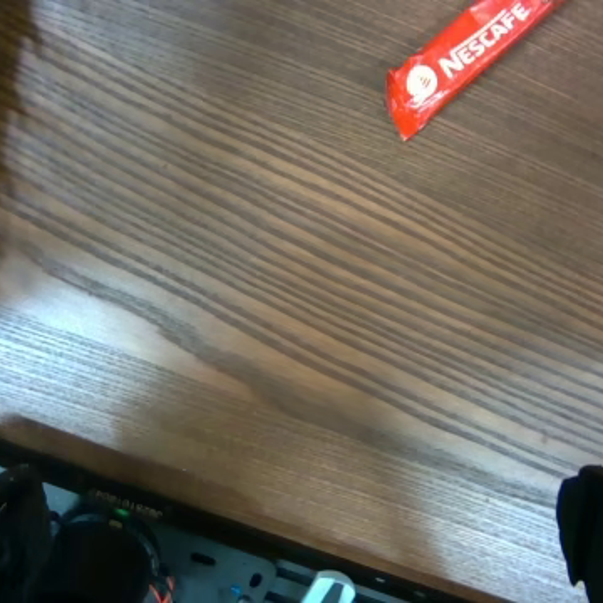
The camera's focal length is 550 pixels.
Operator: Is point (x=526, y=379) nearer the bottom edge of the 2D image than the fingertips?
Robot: no
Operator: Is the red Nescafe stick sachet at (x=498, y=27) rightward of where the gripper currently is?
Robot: yes
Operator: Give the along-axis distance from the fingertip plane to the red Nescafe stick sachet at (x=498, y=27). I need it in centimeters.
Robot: 22.3 cm
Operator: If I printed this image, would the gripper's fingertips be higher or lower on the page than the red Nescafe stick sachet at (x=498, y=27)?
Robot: lower
